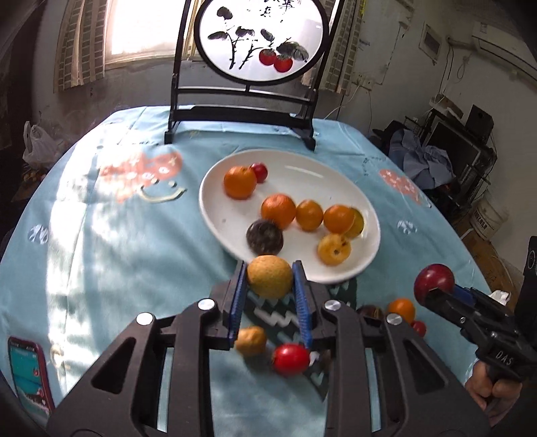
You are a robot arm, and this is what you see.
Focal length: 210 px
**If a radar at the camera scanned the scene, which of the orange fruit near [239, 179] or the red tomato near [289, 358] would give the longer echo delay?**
The orange fruit

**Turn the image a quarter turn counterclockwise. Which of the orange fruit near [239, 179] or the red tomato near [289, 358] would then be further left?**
The orange fruit

